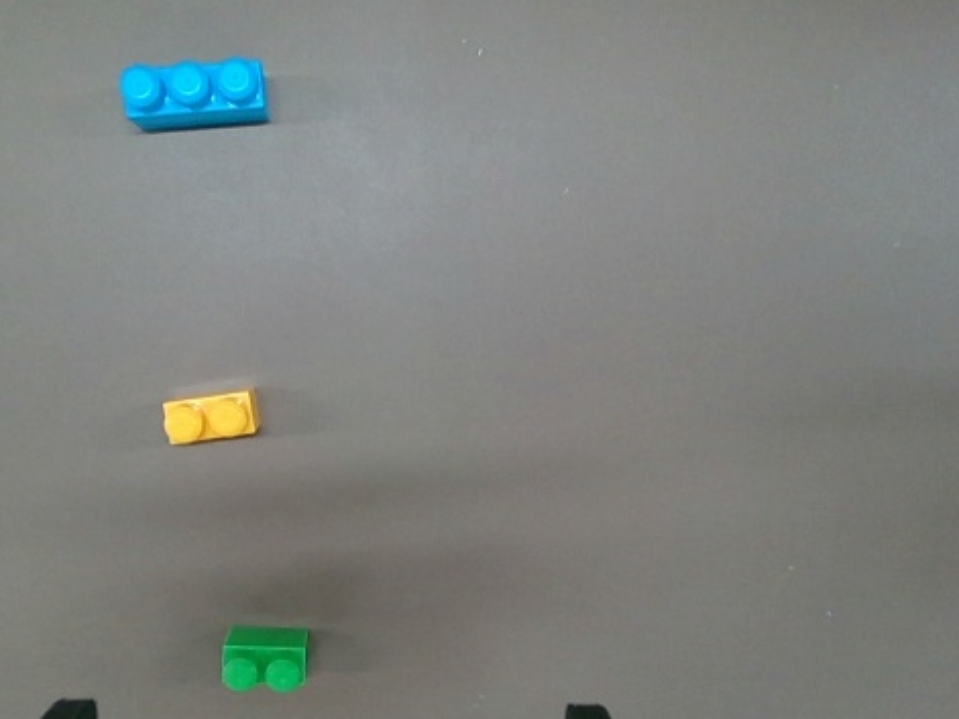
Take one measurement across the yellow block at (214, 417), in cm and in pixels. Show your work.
Real size ≈ 6.7 cm
Edge pixels: (163, 425), (258, 411)
Size in the image = √((258 - 163)² + (425 - 411)²) = 96 px
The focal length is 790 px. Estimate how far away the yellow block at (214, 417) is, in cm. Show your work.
Distance = focal length · real size / size in the image = 790 · 6.7 / 96 = 55.1 cm
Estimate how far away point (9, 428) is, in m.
0.599
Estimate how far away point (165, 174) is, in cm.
57.7
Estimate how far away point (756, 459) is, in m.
0.636
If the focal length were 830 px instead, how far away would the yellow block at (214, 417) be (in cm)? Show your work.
Distance = focal length · real size / size in the image = 830 · 6.7 / 96 = 57.9 cm
